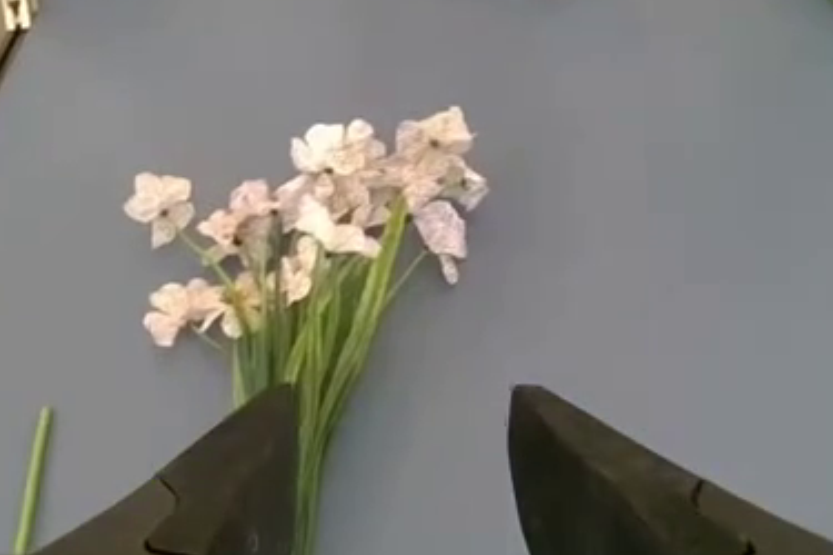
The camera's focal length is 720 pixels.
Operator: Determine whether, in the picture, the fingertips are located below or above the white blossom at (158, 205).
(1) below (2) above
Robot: 1
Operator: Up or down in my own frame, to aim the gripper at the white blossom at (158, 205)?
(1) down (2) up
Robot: 1
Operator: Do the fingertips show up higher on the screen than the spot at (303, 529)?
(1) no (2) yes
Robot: 2
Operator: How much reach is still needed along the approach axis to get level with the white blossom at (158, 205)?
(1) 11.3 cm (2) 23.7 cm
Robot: 2
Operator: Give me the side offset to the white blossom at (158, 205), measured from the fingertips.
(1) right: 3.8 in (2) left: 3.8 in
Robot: 2
